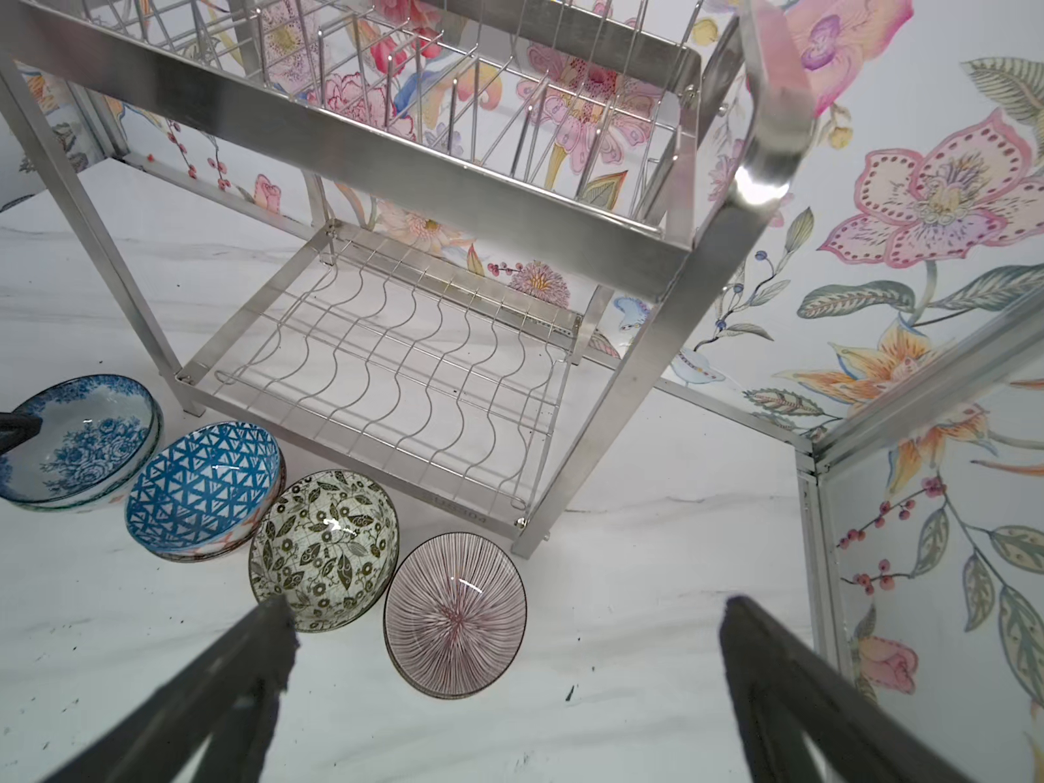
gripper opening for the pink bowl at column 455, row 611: 11.5 cm
